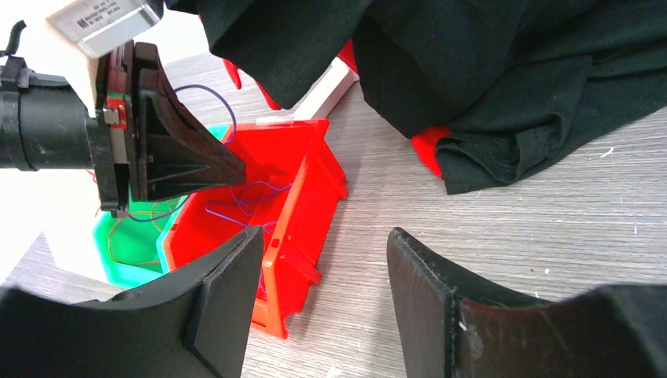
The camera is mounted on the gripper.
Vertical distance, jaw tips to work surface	14.6 centimetres
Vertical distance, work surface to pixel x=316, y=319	0.0 centimetres
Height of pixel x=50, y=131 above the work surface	20.7 centimetres
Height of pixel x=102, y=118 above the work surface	20.2 centimetres
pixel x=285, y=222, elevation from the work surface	7.8 centimetres
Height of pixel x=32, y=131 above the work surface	21.2 centimetres
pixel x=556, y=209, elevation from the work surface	0.0 centimetres
